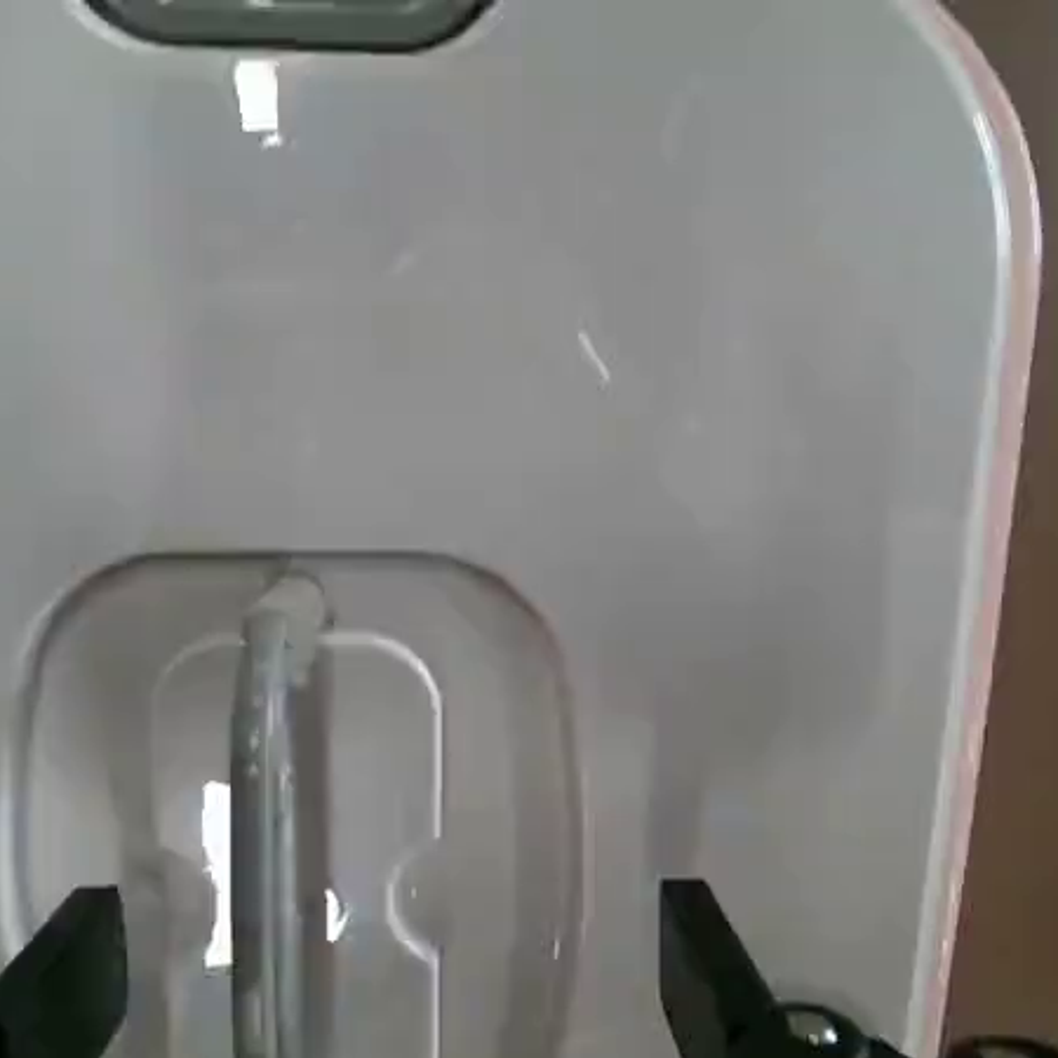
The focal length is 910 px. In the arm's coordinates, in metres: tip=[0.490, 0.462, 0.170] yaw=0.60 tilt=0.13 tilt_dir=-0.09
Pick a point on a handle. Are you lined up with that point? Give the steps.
Handle: at (266, 873)
Going straight down, the gripper lands at: (397, 858)
Error right in the image ≈ -0.022 m
Error up in the image ≈ 0.001 m
Image right, in the arm's axes = (cos(yaw), sin(yaw)) = (cos(0.60), sin(0.60)) = (0.825, 0.565)
Image up, in the arm's axes = (-sin(yaw), cos(yaw)) = (-0.565, 0.825)
Move = error right × image right + error up × image up = -0.022 × (0.825, 0.565) + 0.001 × (-0.565, 0.825) = (-0.019, -0.012) m
New position = tip + move = (0.490, 0.462) + (-0.019, -0.012) = (0.471, 0.450) m
Length of the move = √((-0.019)² + (-0.012)²) = 0.022 m
Lined up (within 0.02 m)? 0.022 ≥ 0.02, so no
